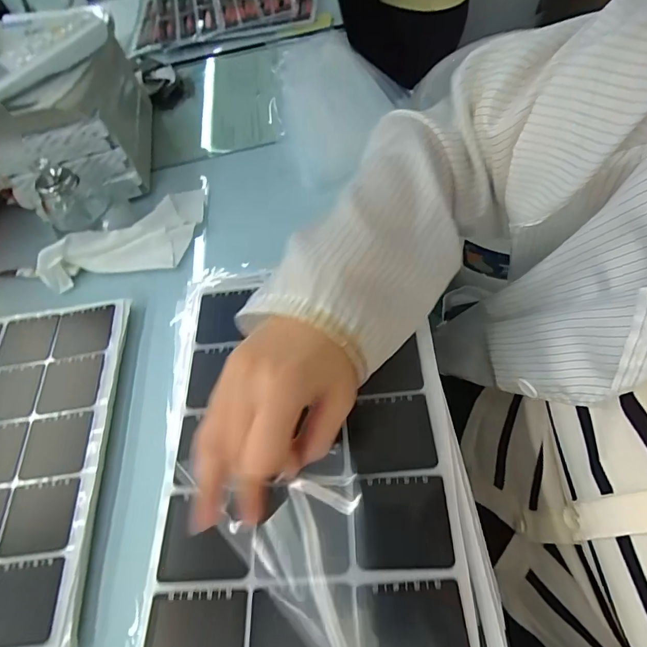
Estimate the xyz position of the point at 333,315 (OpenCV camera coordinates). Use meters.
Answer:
(0.006, -0.005, 0.225)

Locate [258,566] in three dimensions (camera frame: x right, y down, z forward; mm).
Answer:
(-38, 141, 247)

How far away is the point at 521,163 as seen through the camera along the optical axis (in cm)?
26.1

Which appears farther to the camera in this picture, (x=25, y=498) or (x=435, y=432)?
(x=25, y=498)

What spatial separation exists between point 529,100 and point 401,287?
0.14 m

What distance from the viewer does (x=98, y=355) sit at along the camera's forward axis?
380 mm

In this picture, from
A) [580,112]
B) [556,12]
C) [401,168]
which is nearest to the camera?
[580,112]

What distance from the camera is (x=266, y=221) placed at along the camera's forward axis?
0.52m

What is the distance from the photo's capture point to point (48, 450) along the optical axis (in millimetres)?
347

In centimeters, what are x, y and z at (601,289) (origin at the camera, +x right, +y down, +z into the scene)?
(17.1, -2.2, 24.8)

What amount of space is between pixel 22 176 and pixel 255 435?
0.42 meters

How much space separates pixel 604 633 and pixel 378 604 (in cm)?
19.7

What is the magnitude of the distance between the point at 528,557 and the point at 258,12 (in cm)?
77.9

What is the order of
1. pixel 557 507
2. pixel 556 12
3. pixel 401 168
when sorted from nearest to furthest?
pixel 401 168 → pixel 557 507 → pixel 556 12

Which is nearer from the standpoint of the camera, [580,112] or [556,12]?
[580,112]

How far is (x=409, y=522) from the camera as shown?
24.7 centimetres

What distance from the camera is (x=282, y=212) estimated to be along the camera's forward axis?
509 mm

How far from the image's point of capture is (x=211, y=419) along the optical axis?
0.23 metres

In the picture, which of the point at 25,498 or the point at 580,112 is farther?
the point at 25,498

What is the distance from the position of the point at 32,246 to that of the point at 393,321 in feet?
1.56

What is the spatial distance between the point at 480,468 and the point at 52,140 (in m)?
0.53

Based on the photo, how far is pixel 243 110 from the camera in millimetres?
571

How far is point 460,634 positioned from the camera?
0.714 ft
